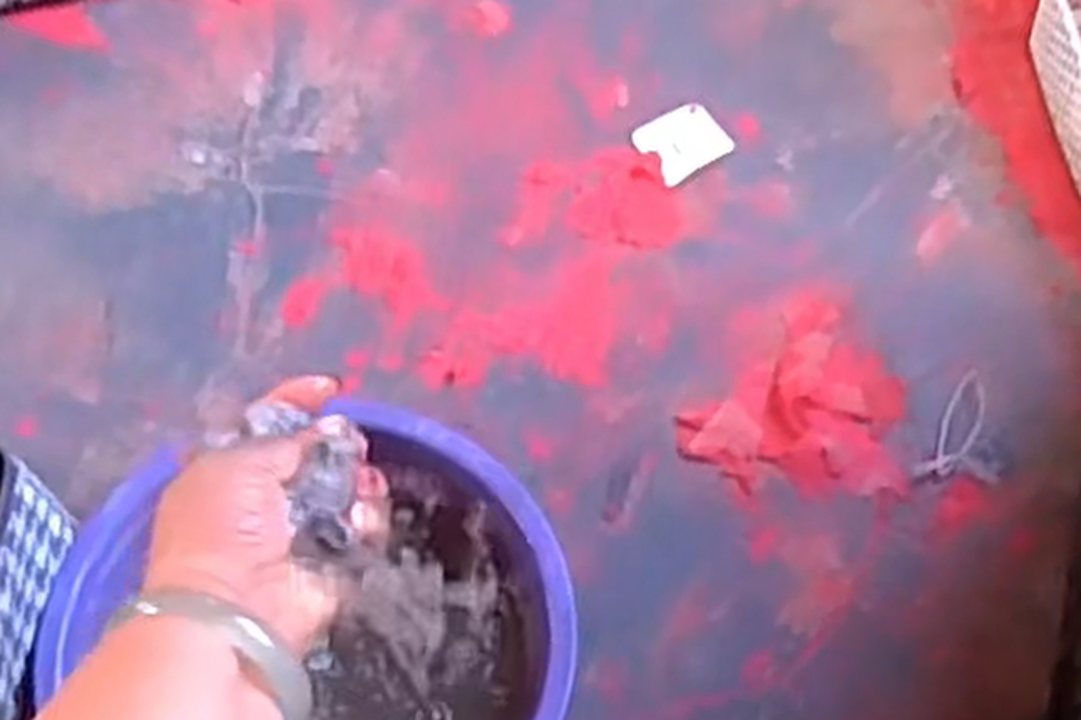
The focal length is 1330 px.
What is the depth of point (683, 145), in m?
1.022
